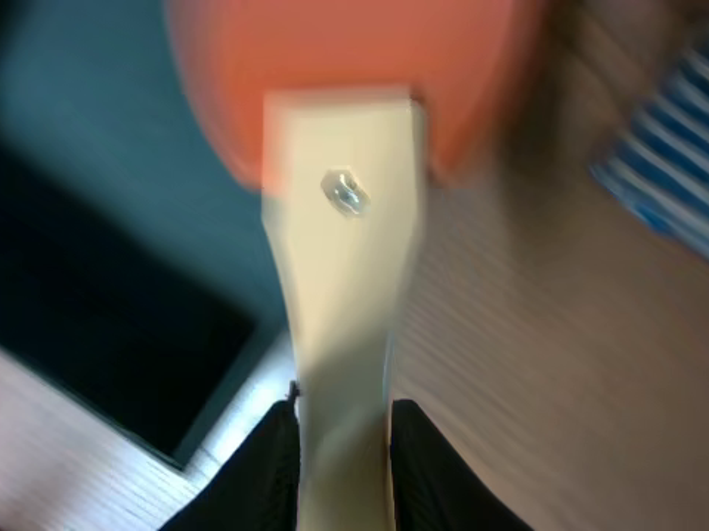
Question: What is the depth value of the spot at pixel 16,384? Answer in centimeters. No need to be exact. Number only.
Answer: 26

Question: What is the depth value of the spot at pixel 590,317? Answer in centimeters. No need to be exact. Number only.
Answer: 23

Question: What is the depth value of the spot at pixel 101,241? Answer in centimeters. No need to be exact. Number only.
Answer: 24

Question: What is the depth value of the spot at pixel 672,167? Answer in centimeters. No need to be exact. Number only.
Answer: 22

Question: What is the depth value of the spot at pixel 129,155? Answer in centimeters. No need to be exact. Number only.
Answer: 23

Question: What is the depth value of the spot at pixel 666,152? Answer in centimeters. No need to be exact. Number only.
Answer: 22

